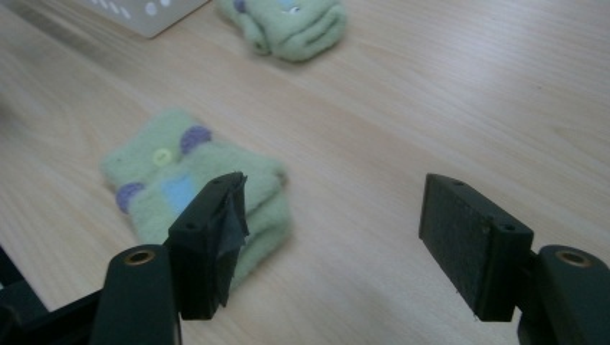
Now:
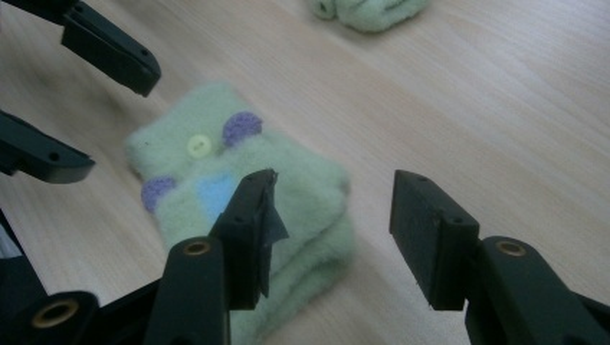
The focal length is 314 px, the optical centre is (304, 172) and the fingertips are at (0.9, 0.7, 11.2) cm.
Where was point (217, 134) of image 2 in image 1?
[176, 145]
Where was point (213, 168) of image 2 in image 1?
[174, 171]
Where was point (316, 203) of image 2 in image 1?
[253, 184]
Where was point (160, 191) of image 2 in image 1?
[131, 193]
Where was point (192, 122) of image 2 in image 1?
[155, 140]
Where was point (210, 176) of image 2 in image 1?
[172, 177]
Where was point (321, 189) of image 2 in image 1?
[259, 175]
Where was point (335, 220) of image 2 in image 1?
[271, 196]
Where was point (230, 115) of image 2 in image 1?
[185, 129]
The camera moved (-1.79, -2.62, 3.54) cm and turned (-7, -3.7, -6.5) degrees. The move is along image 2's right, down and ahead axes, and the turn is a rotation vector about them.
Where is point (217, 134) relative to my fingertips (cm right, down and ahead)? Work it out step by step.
In image 1: (176, 145)
Lens distortion: small
Corrected for the turn = (176, 145) rotated by (7, 3.7, 6.5) degrees = (203, 94)
Disparity in y = 94 − 134 = -40 px
Pixels from centre = 94 − 172 = -78 px
Depth = (focal length × move down − pixels from centre × move ahead) ÷ disparity = (314 × (-2.62) − (-78) × 3.54) ÷ (-40) = (-822.68 − (-276.12)) ÷ (-40) = -546.56 ÷ (-40) = 13.7 cm
Right of the camera = (x − centre x) × depth ÷ focal length = (217 − 304) × 13.7 ÷ 314 = -3.8 cm
Down from the camera = (y − centre y) × depth ÷ focal length = (134 − 172) × 13.7 ÷ 314 = -1.7 cm
Offset = (right, down, depth) − fingertips = (-3.8, -1.7, 13.7) − (0.9, 0.7, 11.2) = (-4.7, -2.4, 2.5) cm
If I closed now, would that point be between the fingertips? no
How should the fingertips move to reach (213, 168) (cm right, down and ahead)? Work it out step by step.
In image 1: (174, 171)
Lens distortion: small
Corrected for the turn = (174, 171) rotated by (7, 3.7, 6.5) degrees = (199, 120)
Disparity in y = 120 − 168 = -48 px
Pixels from centre = 120 − 172 = -52 px
Depth = (focal length × move down − pixels from centre × move ahead) ÷ disparity = (314 × (-2.62) − (-52) × 3.54) ÷ (-48) = (-822.68 − (-184.08)) ÷ (-48) = -638.6 ÷ (-48) = 13.3 cm
Right of the camera = (x − centre x) × depth ÷ focal length = (213 − 304) × 13.3 ÷ 314 = -3.9 cm
Down from the camera = (y − centre y) × depth ÷ focal length = (168 − 172) × 13.3 ÷ 314 = -0.2 cm
Offset = (right, down, depth) − fingertips = (-3.9, -0.2, 13.3) − (0.9, 0.7, 11.2) = (-4.8, -0.9, 2.1) cm
If I closed now, would that point be between the fingertips? no
